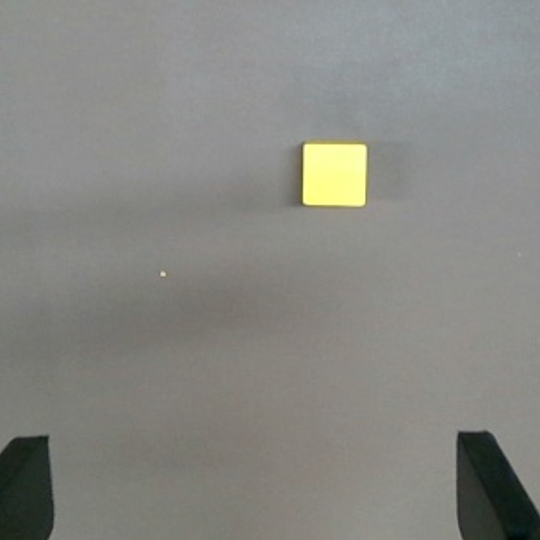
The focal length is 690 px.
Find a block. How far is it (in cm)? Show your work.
Location: (332, 175)
Edges: (302, 174), (368, 174)
Size in the image = 368 - 302 = 66 px
True size ≈ 5.4 cm
Distance from the camera = focal length · true size / size in the image = 690 · 5.4 / 66 = 56.5 cm
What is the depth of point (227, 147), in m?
0.597
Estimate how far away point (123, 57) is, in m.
0.588
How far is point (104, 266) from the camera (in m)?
0.615
